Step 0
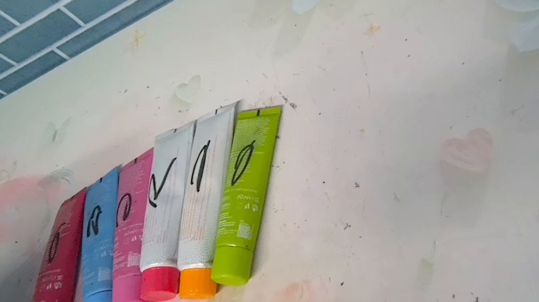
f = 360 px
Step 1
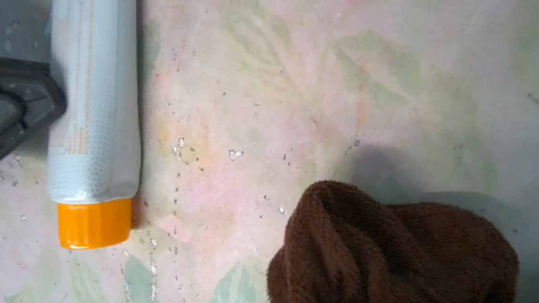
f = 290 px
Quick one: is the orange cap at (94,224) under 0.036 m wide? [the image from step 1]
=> yep
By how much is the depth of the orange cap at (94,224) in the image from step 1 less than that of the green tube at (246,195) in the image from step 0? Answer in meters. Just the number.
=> 0.17
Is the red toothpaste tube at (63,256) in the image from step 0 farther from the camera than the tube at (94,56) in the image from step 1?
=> yep
